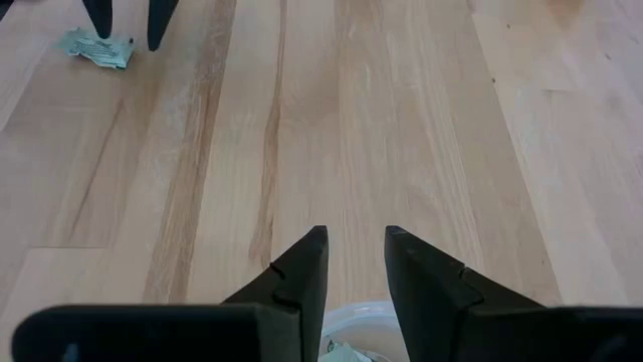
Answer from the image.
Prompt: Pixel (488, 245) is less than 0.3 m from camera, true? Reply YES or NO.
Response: YES

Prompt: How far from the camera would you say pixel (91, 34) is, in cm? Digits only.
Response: 26.5

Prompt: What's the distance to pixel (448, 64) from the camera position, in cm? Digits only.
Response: 29.5

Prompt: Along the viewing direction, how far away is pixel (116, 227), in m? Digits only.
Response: 0.210

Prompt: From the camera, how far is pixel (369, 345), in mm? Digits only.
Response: 176

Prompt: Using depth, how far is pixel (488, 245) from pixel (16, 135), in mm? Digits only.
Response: 337

